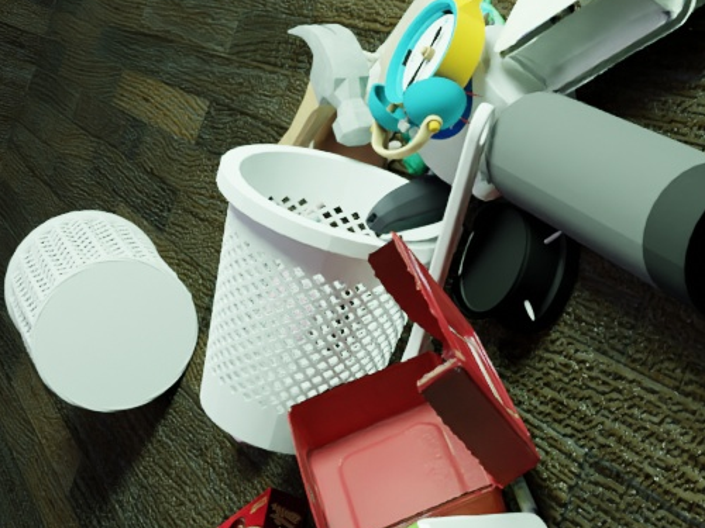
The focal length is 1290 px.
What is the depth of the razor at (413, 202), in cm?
98.7
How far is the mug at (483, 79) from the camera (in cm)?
95.0
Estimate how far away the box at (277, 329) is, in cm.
123.1
